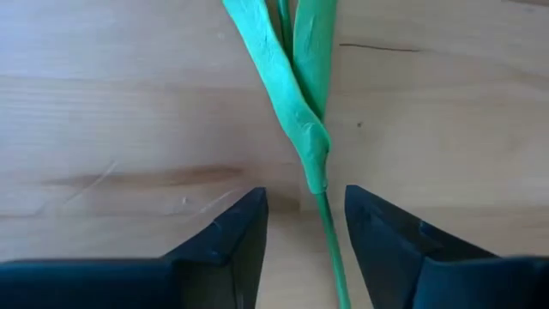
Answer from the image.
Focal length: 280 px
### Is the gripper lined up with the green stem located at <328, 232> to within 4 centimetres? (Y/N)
Y

